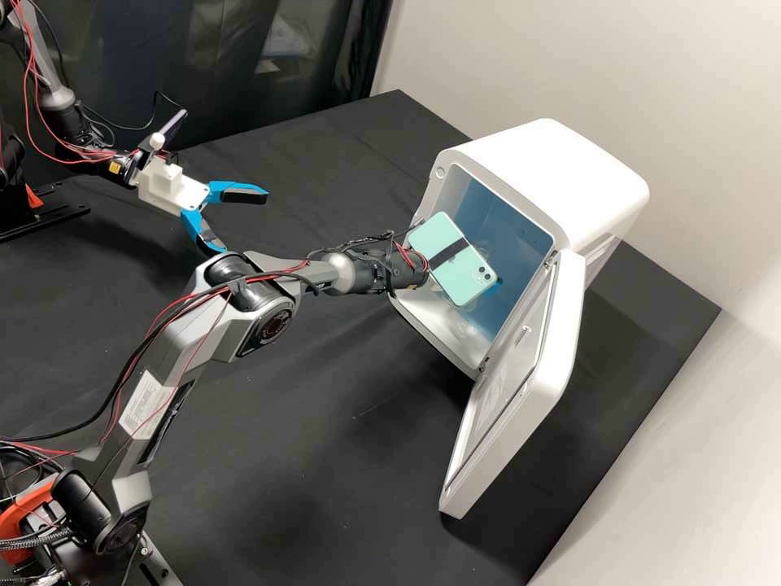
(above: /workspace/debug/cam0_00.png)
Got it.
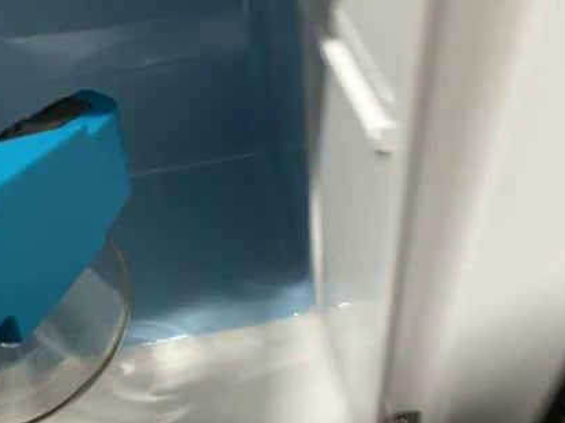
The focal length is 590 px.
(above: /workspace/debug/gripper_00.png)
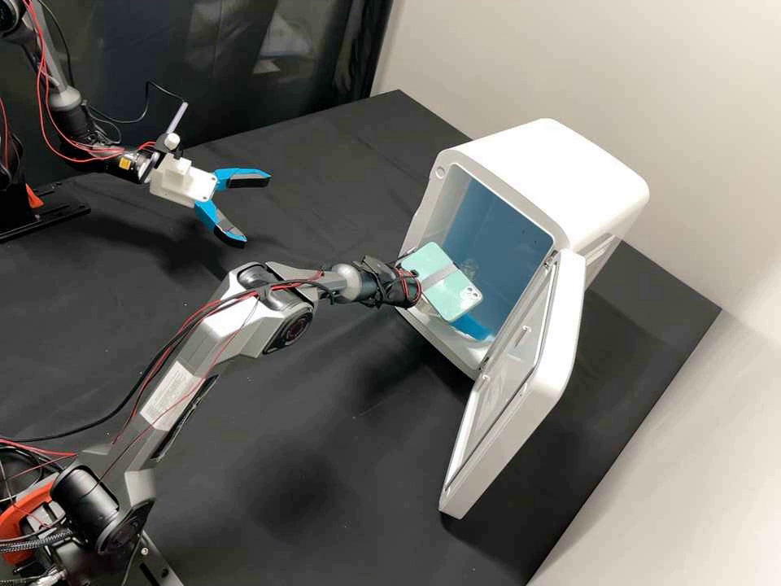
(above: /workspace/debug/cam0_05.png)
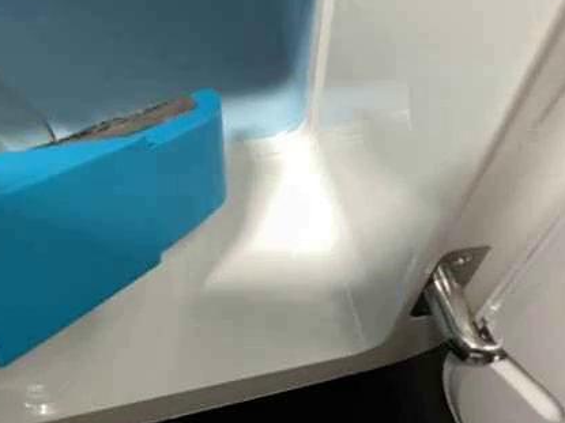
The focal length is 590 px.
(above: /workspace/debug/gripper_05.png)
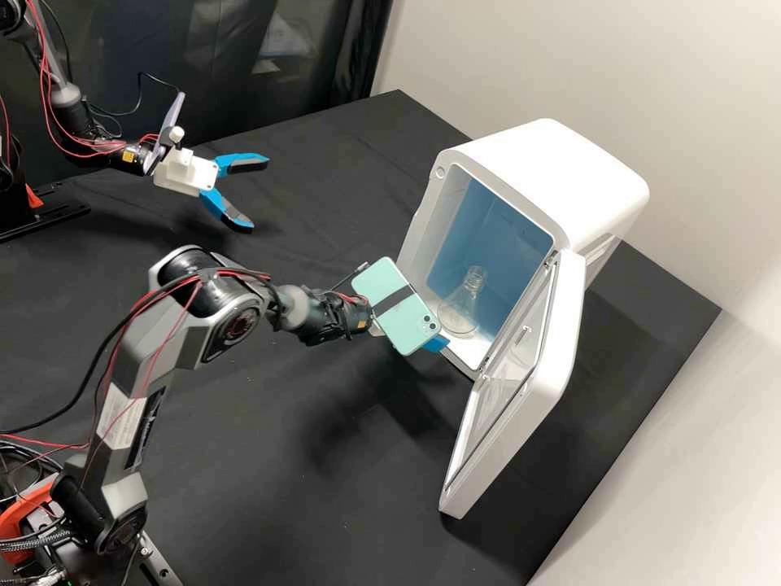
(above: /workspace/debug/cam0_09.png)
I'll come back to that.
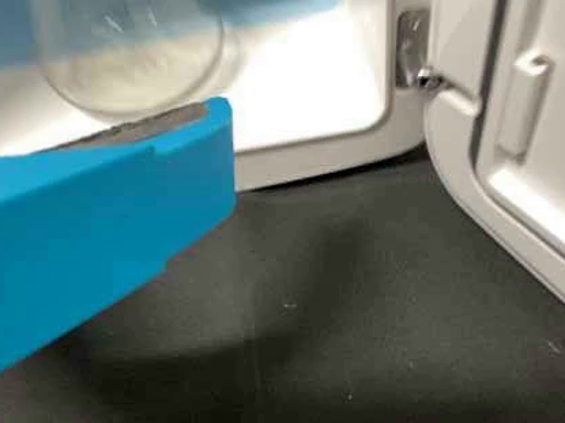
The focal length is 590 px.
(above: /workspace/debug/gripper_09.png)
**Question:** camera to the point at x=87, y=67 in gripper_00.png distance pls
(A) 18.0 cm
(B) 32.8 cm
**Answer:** (B)

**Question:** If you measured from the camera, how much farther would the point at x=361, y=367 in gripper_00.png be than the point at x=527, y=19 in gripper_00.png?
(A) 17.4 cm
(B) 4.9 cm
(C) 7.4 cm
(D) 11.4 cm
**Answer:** (D)

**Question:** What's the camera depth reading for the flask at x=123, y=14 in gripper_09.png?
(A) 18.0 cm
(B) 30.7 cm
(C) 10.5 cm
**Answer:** (B)

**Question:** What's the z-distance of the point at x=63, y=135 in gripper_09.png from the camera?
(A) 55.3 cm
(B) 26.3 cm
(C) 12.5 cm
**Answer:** (B)

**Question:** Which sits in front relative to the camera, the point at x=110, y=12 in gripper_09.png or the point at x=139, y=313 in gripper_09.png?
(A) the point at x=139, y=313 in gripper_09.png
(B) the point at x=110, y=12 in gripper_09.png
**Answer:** (A)

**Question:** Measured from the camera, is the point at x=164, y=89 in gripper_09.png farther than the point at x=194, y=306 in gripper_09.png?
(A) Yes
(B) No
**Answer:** (A)

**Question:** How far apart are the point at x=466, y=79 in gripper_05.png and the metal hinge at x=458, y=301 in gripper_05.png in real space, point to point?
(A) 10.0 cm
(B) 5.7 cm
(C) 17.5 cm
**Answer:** (B)

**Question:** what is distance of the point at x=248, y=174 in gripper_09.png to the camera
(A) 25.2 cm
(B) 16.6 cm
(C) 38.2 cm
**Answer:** (A)

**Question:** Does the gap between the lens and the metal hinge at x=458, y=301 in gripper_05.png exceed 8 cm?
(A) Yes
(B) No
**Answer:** (A)

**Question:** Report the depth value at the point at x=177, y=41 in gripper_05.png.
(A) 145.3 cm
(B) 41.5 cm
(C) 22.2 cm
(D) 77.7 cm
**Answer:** (C)

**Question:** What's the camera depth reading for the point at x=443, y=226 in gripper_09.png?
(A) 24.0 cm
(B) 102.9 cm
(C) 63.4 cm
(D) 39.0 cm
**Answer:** (A)

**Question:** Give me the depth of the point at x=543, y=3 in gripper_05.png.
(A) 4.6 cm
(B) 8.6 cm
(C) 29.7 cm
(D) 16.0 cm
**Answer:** (B)

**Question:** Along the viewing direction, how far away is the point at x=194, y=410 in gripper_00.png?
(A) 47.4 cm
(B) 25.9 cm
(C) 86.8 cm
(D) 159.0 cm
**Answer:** (B)

